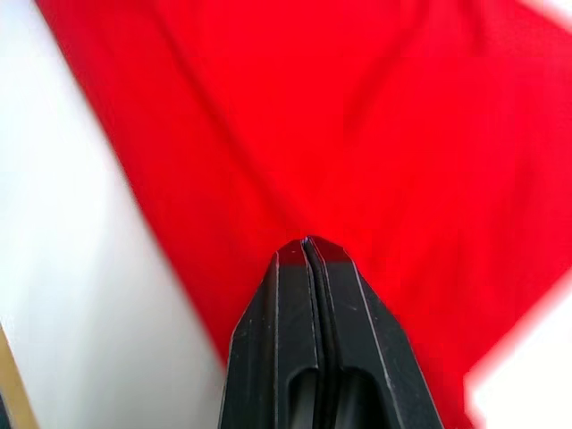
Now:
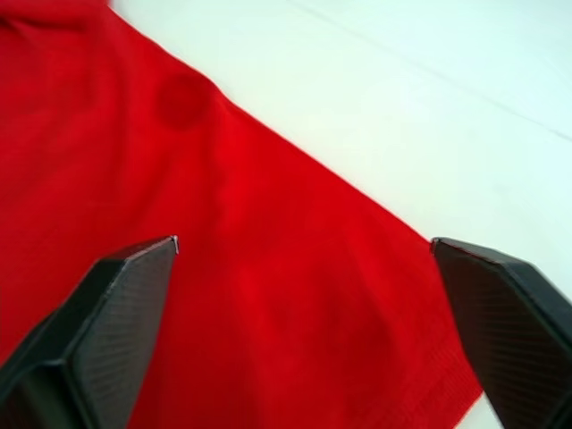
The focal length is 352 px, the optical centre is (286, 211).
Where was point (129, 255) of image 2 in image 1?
on the gripper
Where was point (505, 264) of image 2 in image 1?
on the gripper
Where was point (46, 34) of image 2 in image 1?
out of view
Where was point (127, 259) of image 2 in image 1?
on the gripper
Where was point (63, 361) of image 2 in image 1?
on the gripper
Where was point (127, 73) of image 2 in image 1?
out of view
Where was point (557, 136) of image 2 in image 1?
out of view
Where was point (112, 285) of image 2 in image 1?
on the gripper
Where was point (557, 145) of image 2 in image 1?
out of view
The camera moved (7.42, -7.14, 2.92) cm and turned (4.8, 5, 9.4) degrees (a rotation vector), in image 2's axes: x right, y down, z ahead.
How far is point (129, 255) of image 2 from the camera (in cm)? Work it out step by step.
Same point in image 1: it moves with the camera, so can't triangulate
Depth ≈ 7.5 cm
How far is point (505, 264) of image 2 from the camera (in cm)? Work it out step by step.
Same point in image 1: it moves with the camera, so can't triangulate
Depth ≈ 6.9 cm
